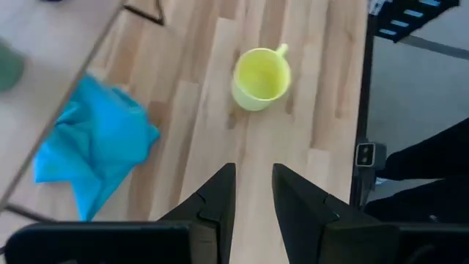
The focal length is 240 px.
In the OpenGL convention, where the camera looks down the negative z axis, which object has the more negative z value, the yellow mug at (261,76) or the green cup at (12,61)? the yellow mug
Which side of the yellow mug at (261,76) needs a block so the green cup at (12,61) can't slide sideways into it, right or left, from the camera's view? left
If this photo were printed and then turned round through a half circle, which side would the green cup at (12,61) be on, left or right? right
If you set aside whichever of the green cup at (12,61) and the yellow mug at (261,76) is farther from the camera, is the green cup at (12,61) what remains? yes
